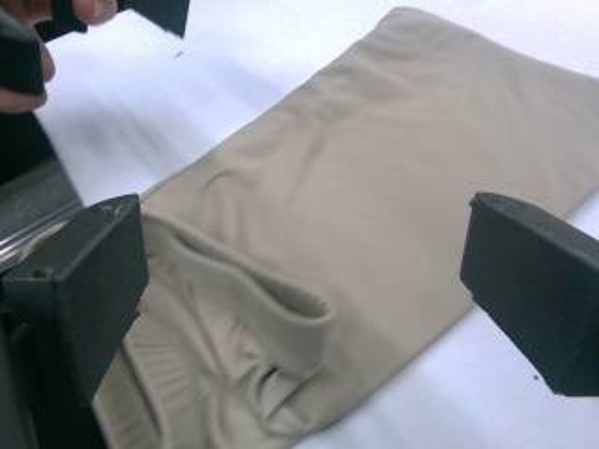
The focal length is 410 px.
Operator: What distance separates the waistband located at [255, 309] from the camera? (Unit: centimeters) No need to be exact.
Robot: Roughly 18 cm
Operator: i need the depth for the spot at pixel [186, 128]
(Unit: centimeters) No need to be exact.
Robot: Roughly 29 cm
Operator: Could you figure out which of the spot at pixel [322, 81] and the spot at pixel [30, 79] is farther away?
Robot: The spot at pixel [322, 81]
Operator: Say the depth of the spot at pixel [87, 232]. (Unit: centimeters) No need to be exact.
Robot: Roughly 7 cm
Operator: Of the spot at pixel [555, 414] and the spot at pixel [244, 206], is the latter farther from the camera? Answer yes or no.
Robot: Yes
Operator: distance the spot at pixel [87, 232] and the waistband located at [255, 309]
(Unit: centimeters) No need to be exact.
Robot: Roughly 12 cm
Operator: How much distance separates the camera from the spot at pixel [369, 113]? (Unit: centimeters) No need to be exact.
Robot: Roughly 27 cm
